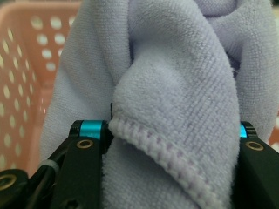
> How far is the surface at (204,37) away from the towel at pixel (181,87)?
0.8 inches.
> camera to the towel at pixel (181,87) distance pls
2.6 inches.
> The surface at (45,48) — depth?
7.0 inches.
